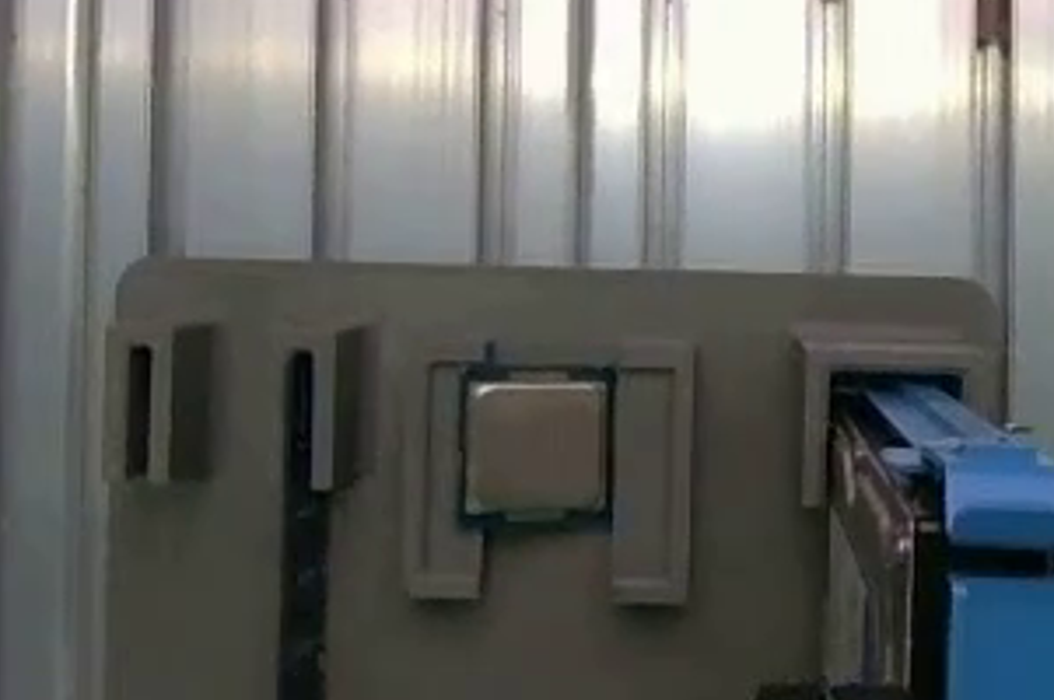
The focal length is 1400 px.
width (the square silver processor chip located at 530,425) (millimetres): 32
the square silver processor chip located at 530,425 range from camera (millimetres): 316
